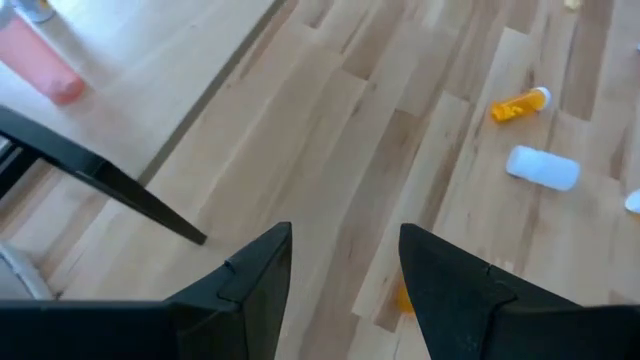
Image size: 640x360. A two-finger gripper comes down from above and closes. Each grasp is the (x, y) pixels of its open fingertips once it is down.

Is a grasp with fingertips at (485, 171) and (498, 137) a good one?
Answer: No

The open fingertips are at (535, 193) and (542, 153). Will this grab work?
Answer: Yes

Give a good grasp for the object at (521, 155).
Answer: [[529, 199], [539, 145]]

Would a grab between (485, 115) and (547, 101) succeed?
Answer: Yes

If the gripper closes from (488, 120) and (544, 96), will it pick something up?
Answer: Yes

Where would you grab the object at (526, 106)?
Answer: [[511, 88], [543, 123]]

